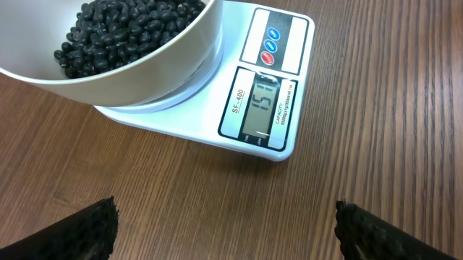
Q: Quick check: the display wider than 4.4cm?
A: nope
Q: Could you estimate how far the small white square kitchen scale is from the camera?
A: From where the picture was taken, the small white square kitchen scale is about 19.8cm away.
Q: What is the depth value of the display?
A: Measured from the camera, the display is 19.4cm away.
